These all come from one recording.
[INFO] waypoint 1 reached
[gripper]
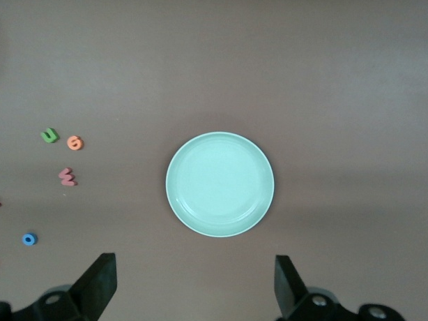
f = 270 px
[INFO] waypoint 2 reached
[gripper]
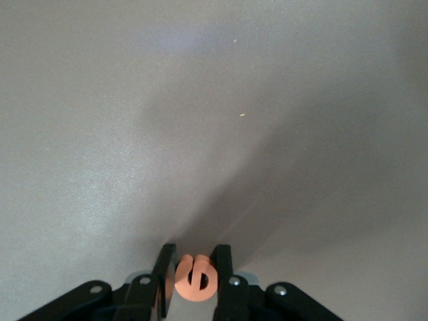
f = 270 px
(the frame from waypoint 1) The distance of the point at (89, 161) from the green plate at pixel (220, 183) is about 10 inches.
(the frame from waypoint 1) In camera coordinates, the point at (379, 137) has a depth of 19 inches.
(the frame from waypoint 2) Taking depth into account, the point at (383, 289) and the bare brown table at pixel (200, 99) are 6 inches apart.
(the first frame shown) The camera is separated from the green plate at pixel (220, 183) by 20 inches.
